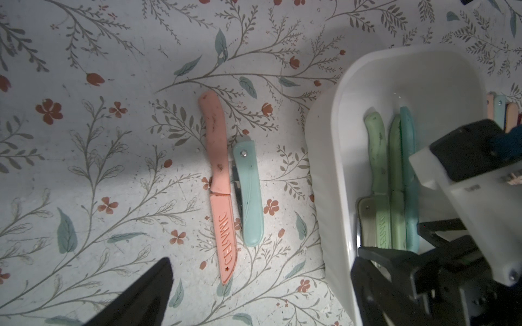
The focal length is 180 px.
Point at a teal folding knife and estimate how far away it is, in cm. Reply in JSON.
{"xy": [249, 197], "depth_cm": 17.3}
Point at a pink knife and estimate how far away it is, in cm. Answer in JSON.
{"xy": [217, 175], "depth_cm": 16.5}
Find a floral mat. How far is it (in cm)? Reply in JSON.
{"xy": [84, 141], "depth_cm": 14.7}
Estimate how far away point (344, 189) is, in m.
0.13
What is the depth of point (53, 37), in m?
0.14
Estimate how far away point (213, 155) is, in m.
0.16
